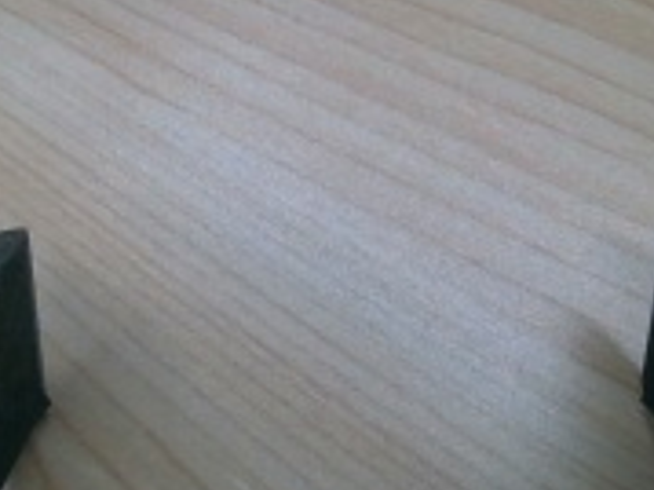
[request] Given the surface at x=9, y=436 and the surface at x=648, y=100, return the one closer to the camera.
[reply] The surface at x=9, y=436.
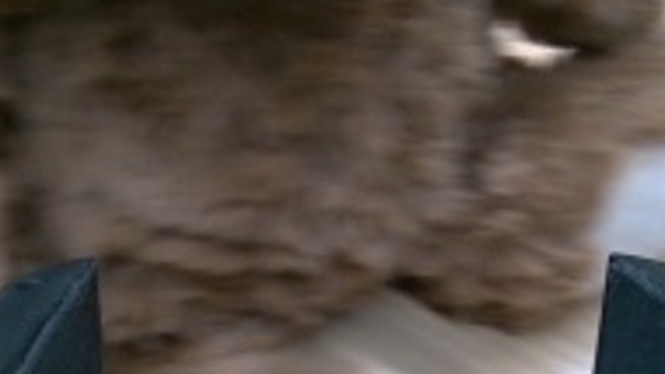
[request] Given the surface at x=180, y=183 and the surface at x=488, y=319, return the one closer to the camera.
[reply] The surface at x=180, y=183.
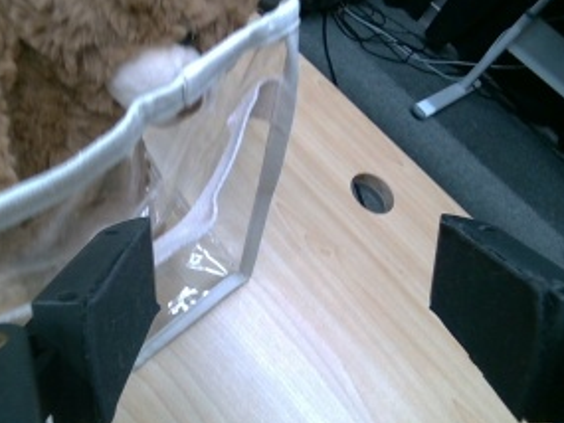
[request] Given the surface at x=240, y=386 and the surface at x=351, y=252, return the one closer to the camera.
[reply] The surface at x=240, y=386.
